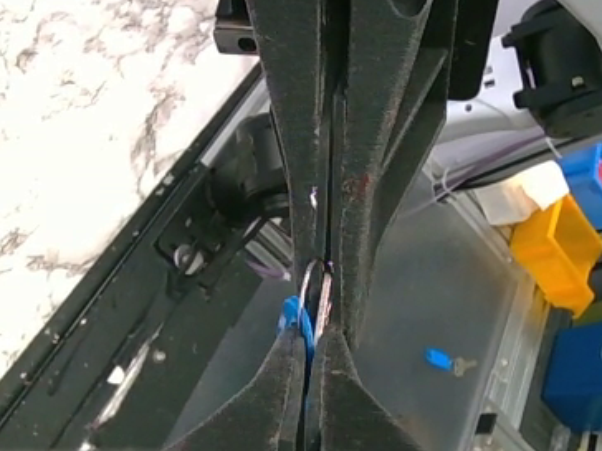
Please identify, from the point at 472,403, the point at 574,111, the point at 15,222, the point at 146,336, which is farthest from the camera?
the point at 472,403

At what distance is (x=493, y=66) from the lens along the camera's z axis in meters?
0.474

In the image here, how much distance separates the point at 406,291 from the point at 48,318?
0.448 meters

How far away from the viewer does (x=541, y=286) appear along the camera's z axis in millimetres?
1024

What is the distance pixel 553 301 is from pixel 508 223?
0.156 metres

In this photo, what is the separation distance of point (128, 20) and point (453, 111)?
36.1 centimetres

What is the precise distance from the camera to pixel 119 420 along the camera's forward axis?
557 mm

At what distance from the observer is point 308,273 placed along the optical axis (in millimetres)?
145

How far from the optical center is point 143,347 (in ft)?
1.929

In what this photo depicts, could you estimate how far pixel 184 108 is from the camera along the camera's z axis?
2.255 feet

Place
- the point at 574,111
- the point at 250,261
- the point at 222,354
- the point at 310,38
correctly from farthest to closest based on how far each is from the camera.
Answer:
the point at 250,261 → the point at 222,354 → the point at 574,111 → the point at 310,38

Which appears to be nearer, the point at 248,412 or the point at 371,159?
the point at 248,412

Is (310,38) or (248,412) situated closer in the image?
(248,412)

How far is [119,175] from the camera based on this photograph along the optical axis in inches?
24.41

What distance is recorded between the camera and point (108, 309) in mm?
579

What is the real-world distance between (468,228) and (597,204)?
250mm

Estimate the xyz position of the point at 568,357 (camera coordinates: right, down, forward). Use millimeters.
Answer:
(1025, 506, 2393)

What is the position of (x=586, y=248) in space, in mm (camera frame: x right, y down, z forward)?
(474, 38, 1045)

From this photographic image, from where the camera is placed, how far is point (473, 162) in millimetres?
883

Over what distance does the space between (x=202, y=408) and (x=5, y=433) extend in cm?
17.2

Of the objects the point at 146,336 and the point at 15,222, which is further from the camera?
the point at 146,336

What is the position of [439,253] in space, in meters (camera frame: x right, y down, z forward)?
(0.193, 0.040, 0.893)

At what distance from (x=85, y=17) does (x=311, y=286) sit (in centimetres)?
57.7
